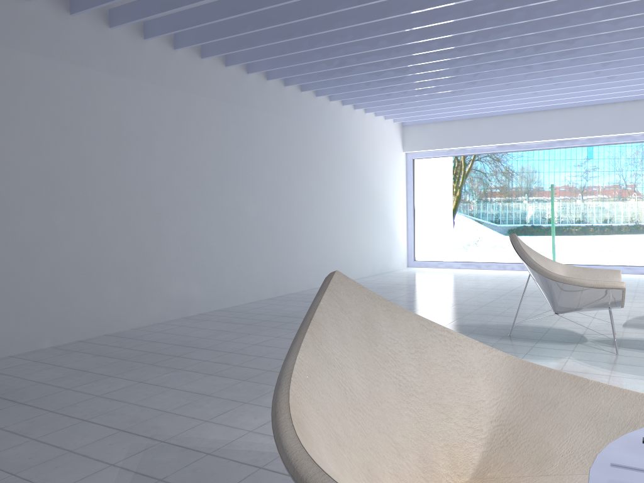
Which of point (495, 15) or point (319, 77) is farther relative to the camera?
point (319, 77)

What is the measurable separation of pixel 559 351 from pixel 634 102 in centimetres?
567

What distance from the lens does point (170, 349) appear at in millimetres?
3887

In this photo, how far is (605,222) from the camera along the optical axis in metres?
9.63

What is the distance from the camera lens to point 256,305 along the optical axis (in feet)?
19.0

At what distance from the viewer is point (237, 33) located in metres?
4.69

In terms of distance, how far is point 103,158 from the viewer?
444cm

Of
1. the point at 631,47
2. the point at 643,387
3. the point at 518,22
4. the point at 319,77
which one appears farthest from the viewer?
the point at 319,77

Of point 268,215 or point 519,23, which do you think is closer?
point 519,23

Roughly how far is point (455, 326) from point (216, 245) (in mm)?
2473

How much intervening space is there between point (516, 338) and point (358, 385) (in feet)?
9.93

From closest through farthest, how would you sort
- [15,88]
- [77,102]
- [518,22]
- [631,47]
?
[15,88]
[77,102]
[518,22]
[631,47]

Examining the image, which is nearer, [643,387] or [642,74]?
[643,387]

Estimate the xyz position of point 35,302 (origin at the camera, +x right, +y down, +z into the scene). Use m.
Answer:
(-2.03, 0.44, 3.96)

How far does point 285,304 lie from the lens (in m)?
5.83

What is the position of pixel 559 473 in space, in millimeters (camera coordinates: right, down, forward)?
(537, 525, 1263)

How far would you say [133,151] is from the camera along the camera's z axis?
469 centimetres

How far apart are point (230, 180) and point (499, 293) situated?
326 cm

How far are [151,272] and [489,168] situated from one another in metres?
7.59

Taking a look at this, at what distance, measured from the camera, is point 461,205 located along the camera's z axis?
430 inches

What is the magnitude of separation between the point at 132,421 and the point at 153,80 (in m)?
3.30

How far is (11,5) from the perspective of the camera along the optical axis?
380 centimetres

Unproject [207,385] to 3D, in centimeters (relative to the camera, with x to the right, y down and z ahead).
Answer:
(-62, 78, 304)
